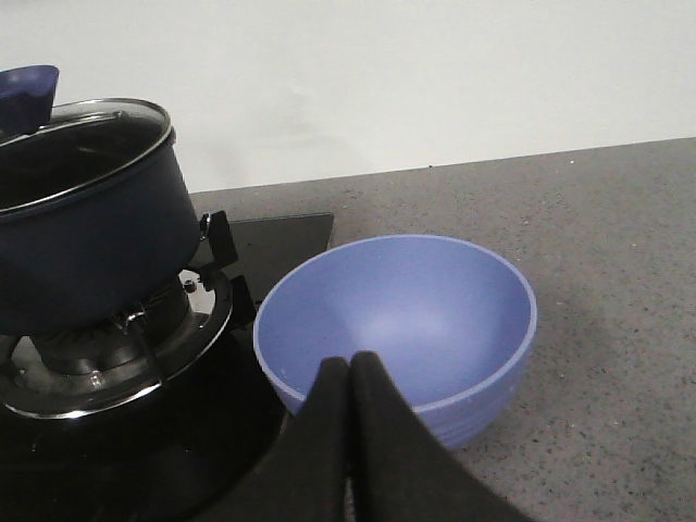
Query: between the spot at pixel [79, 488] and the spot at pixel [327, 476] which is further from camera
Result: That would be the spot at pixel [79, 488].
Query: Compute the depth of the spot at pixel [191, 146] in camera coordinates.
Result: It's roughly 62.7 centimetres from the lens.
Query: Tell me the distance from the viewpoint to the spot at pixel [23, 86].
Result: Looks like 33.7 centimetres.
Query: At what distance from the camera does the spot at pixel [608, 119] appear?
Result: It's 60.2 centimetres away.
